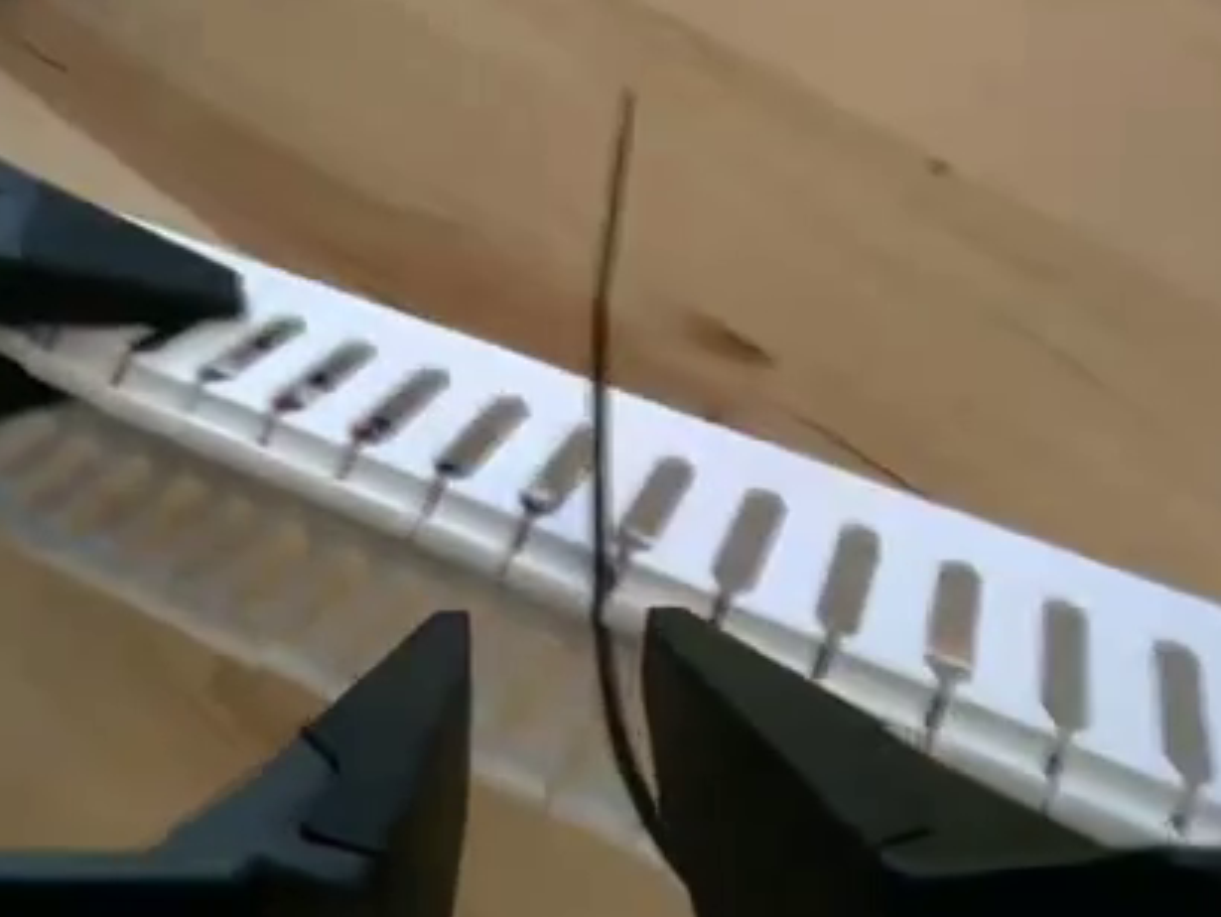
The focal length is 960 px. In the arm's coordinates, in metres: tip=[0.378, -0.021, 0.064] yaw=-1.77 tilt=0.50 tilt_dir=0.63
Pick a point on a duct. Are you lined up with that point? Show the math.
Duct: pixel (799, 588)
Spot straight below the gripper: (717, 574)
Error right in the image ≈ 0.020 m
Error up in the image ≈ 0.004 m
Image right, in the arm's axes = (cos(yaw), sin(yaw)) = (cos(-1.77), sin(-1.77)) = (-0.198, -0.980)
Image up, in the arm's axes = (-sin(yaw), cos(yaw)) = (0.980, -0.198)
Move = error right * image right + error up * image up = 0.020 * (-0.198, -0.980) + 0.004 * (0.980, -0.198) = (0.000, -0.020) m
Target = tip + move = (0.378, -0.021) + (0.000, -0.020) = (0.378, -0.041) m
Length of the move = sqrt(0.000^2 + (-0.020)^2) = 0.02000 m
Lined up (within 0.02 m)? 0.02000 >= 0.02, so no
